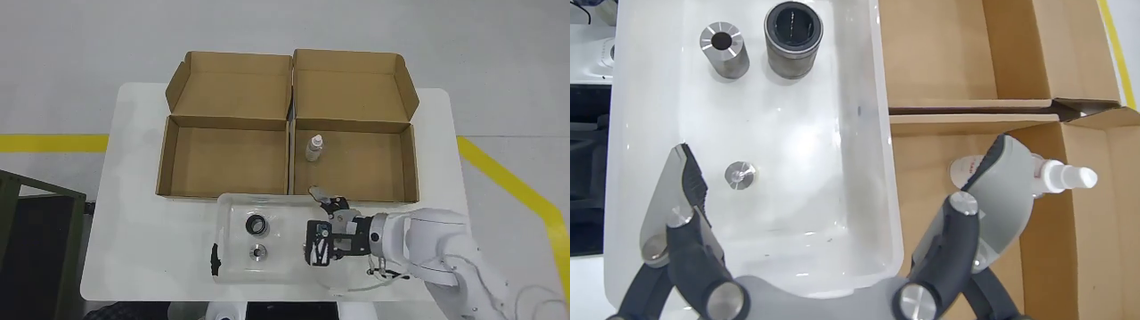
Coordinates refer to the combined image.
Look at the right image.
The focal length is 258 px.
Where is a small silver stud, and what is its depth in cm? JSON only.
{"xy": [741, 175], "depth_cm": 22.5}
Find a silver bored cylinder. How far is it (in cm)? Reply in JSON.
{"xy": [724, 49], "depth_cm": 23.2}
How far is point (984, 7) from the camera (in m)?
0.35
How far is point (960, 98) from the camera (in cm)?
32.1
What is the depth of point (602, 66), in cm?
46.2
